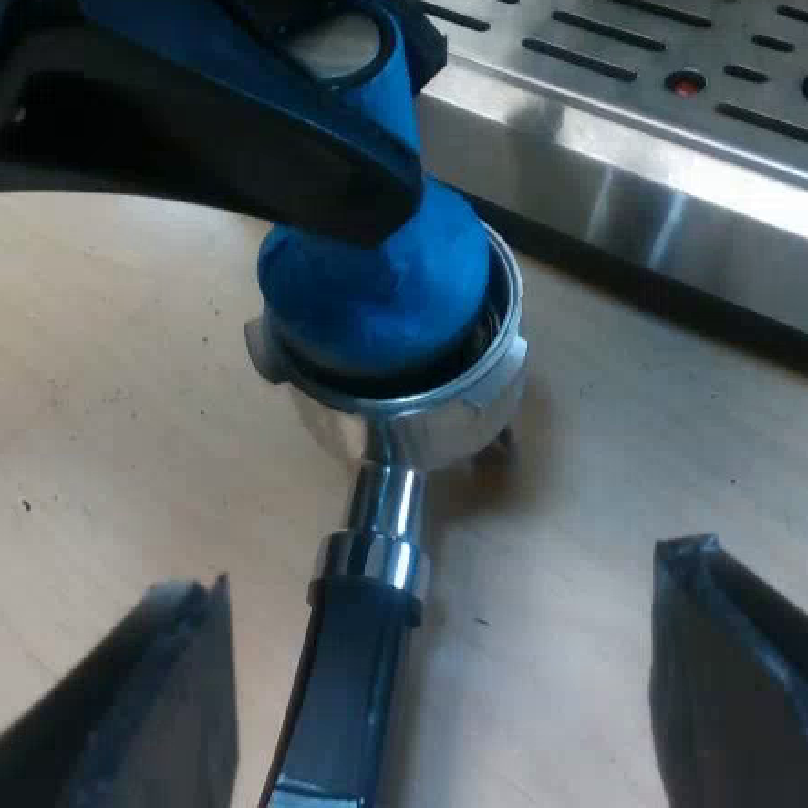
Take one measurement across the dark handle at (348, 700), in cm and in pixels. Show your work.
Physical size ≈ 2.0 cm
Opposite edges: (295, 688), (391, 711)
Size in pixels = √((391 - 295)² + (711 - 688)²) = 99 px
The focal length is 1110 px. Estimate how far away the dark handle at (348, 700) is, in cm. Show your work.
Depth = focal length · physical size / size in pixels = 1110 · 2.0 / 99 = 22.4 cm
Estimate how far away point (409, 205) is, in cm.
19.6
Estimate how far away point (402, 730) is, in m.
0.257
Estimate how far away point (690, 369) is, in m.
0.314
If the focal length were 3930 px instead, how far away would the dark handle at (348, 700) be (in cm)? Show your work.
Depth = focal length · physical size / size in pixels = 3930 · 2.0 / 99 = 79.4 cm
